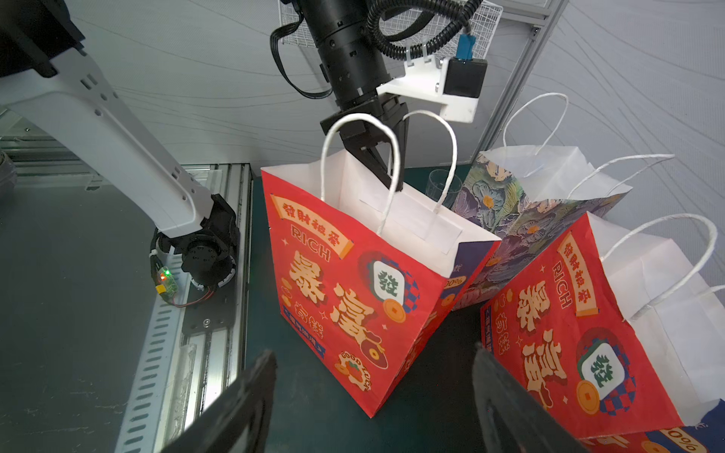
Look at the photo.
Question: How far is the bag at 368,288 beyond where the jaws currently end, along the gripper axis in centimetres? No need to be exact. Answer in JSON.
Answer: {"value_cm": 12}

